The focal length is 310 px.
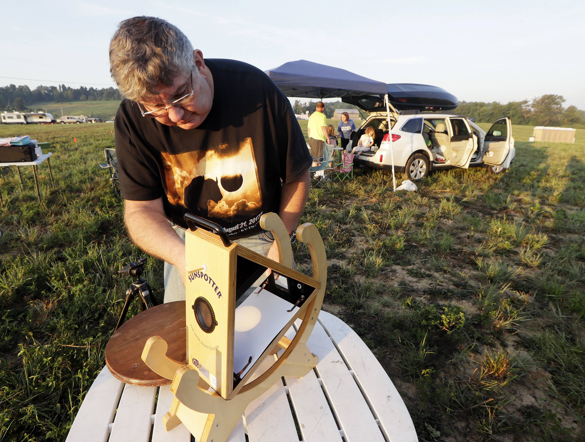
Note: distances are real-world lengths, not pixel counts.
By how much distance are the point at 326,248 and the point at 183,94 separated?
10.5 feet

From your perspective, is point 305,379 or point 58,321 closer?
point 305,379

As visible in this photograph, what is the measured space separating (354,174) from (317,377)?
762cm

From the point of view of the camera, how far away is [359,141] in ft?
28.5

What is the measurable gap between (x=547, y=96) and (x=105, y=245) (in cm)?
8489

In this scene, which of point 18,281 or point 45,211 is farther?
point 45,211

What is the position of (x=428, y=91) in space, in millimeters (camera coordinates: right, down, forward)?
(4227, -4020, 9488)

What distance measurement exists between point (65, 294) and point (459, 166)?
876 cm

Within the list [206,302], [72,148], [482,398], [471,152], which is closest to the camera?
[206,302]

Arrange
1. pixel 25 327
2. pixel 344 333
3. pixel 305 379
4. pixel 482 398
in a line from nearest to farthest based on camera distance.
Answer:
pixel 305 379 < pixel 344 333 < pixel 482 398 < pixel 25 327

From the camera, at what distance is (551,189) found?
23.4 feet

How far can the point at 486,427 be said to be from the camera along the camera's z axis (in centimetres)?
183

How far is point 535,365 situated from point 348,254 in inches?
86.9

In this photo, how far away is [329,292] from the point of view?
10.7 ft

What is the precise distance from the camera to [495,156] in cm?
840

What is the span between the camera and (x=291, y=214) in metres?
1.87

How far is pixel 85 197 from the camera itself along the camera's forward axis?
232 inches

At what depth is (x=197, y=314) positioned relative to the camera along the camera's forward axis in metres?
1.03

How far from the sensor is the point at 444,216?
5.50 meters

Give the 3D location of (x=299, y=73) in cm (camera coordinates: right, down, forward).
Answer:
(18, -379, 789)

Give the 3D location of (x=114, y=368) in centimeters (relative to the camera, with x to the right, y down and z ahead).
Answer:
(-72, 59, 124)

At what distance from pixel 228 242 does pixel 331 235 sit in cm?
384

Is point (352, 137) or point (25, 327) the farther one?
point (352, 137)
